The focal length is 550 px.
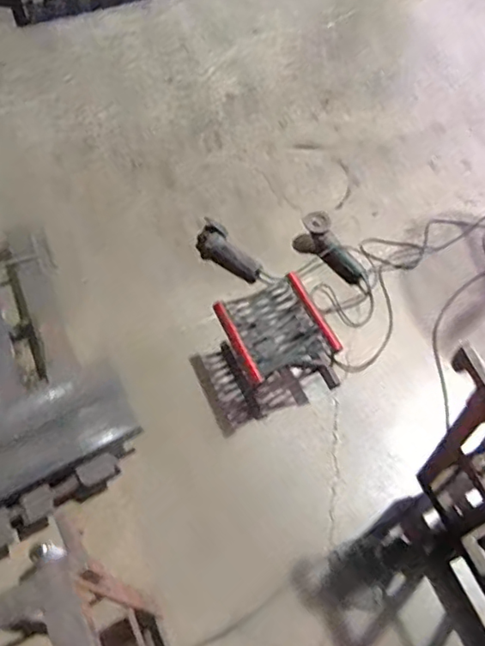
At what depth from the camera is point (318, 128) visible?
229.2cm

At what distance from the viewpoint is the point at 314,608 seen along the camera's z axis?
4.313 ft

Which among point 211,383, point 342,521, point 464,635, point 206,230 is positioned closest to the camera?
point 464,635

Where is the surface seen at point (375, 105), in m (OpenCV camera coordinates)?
(0.538, -0.877, 2.236)

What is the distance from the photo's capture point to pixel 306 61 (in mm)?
2389

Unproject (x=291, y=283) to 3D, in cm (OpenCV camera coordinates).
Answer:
(14.6, -11.6, 163.7)

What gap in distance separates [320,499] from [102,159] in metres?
1.583

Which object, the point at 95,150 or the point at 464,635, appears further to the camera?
the point at 95,150

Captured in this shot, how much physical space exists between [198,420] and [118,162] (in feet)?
3.863

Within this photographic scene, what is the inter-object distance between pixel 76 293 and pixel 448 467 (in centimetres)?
129.7

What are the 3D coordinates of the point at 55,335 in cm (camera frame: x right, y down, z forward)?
(-59.1, 4.3, 178.7)

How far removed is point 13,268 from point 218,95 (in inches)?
45.96

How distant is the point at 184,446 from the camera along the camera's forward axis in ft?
5.204

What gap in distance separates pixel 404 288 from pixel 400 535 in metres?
0.804

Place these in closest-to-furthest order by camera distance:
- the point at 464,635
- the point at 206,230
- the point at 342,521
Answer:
the point at 464,635
the point at 342,521
the point at 206,230

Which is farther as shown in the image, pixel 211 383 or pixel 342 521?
pixel 211 383

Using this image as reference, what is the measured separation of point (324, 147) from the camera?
2.297 metres

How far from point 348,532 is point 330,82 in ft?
5.893

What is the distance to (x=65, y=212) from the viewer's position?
6.961 ft

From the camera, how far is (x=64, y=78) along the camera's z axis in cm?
255.0

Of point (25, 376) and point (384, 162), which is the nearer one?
point (25, 376)

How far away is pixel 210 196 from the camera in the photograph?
214.2 cm

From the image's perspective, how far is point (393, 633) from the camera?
1251mm
